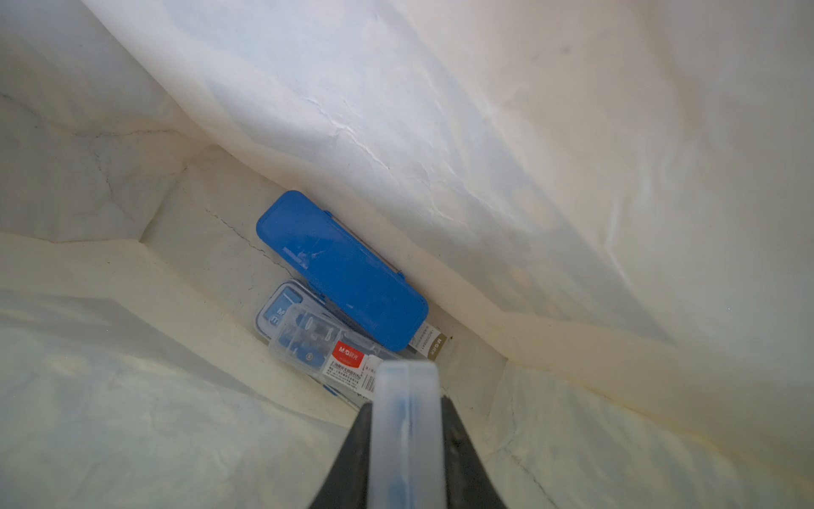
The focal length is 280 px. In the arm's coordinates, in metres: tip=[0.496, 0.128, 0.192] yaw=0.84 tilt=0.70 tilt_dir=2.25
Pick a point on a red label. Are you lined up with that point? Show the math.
Red label: pixel (348, 355)
Going straight down, the gripper lands at: (407, 414)
Error right in the image ≈ -0.028 m
Error up in the image ≈ 0.004 m
Image right, in the arm's axes = (cos(yaw), sin(yaw)) = (cos(0.84), sin(0.84)) = (0.667, 0.745)
Image up, in the arm's axes = (-sin(yaw), cos(yaw)) = (-0.745, 0.667)
Move = error right × image right + error up × image up = -0.028 × (0.667, 0.745) + 0.004 × (-0.745, 0.667) = (-0.022, -0.018) m
Target = tip + move = (0.496, 0.128) + (-0.022, -0.018) = (0.474, 0.110) m
Distance to move = √((-0.022)² + (-0.018)²) = 0.028 m
Lined up (within 0.02 m)? 0.028 ≥ 0.02, so no
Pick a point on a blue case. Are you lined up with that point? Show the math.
Blue case: pixel (343, 273)
Going straight down, the gripper lands at: (407, 414)
Error right in the image ≈ -0.035 m
Error up in the image ≈ 0.065 m
Image right, in the arm's axes = (cos(yaw), sin(yaw)) = (cos(0.84), sin(0.84)) = (0.667, 0.745)
Image up, in the arm's axes = (-sin(yaw), cos(yaw)) = (-0.745, 0.667)
Move = error right × image right + error up × image up = -0.035 × (0.667, 0.745) + 0.065 × (-0.745, 0.667) = (-0.072, 0.017) m
Target = tip + move = (0.496, 0.128) + (-0.072, 0.017) = (0.424, 0.145) m
Distance to move = √((-0.072)² + 0.017²) = 0.074 m
Lined up (within 0.02 m)? 0.074 ≥ 0.02, so no
